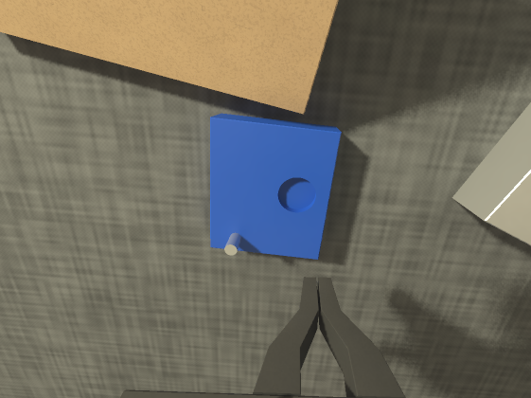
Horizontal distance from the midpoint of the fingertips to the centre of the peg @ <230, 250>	0.046 meters
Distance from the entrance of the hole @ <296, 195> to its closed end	0.004 meters
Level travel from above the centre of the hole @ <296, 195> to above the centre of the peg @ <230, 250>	0.046 meters
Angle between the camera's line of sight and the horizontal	65°
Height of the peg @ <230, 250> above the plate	0.012 meters
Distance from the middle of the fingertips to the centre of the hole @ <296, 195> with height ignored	0.029 meters
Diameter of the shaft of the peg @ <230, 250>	0.007 meters
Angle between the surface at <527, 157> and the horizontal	90°
